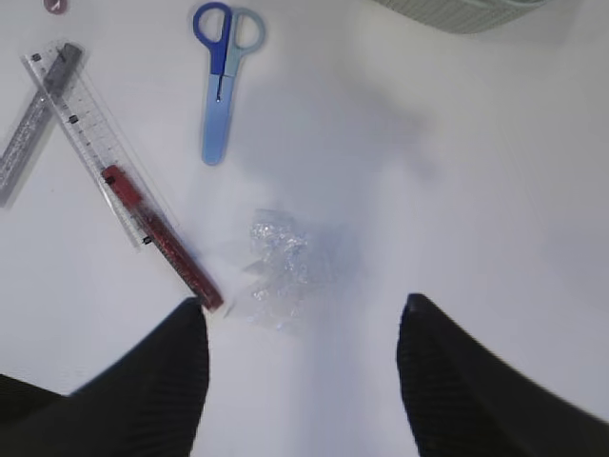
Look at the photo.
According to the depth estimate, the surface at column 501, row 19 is 320 millimeters from the camera.
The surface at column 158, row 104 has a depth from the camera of 352 millimeters.
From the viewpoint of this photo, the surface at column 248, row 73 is 360 millimeters away.
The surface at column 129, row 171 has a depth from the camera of 347 millimeters.
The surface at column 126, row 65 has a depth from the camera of 349 millimeters.
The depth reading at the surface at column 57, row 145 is 343 millimeters.
